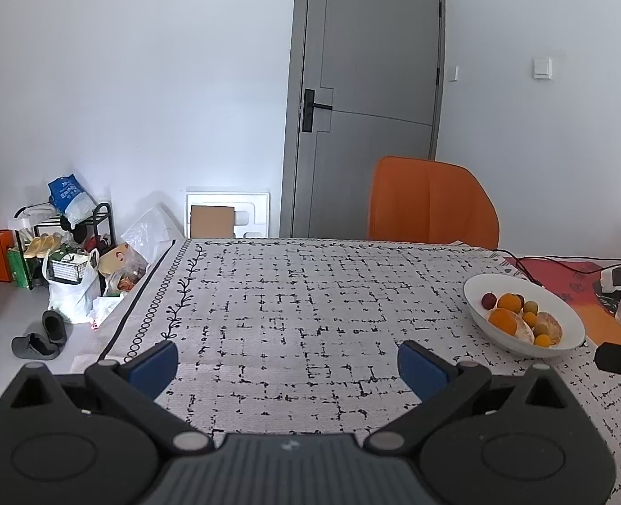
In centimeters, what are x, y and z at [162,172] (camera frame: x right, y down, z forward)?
(-80.7, -44.6, 168.3)

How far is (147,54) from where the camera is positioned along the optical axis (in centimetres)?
140.5

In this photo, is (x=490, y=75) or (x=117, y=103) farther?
(x=117, y=103)

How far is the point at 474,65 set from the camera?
4.430ft

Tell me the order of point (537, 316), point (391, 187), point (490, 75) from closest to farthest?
point (537, 316) → point (391, 187) → point (490, 75)

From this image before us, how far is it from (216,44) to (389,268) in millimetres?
1558

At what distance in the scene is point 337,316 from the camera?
407 millimetres

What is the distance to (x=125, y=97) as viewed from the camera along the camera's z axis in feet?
4.844

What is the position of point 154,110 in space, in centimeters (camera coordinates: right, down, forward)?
(-82.4, -76.9, 154.0)

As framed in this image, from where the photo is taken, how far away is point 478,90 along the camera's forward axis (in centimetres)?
136.2

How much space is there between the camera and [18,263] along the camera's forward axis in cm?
149.6

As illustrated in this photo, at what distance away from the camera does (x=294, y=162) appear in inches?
69.44

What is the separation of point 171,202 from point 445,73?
1.744m

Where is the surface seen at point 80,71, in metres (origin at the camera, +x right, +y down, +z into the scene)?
(-1.262, -1.037, 1.343)

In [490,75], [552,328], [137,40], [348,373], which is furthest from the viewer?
[137,40]

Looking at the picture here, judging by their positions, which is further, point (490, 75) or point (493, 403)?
point (490, 75)

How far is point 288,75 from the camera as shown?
1584 mm

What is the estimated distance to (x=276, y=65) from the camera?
155.5 cm

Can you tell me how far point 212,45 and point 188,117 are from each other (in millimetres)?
416

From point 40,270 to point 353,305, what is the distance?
6.834ft

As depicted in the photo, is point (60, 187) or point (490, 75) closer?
point (490, 75)

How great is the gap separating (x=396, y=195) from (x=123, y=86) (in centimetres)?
155.1

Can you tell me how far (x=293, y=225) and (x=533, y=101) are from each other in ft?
4.576
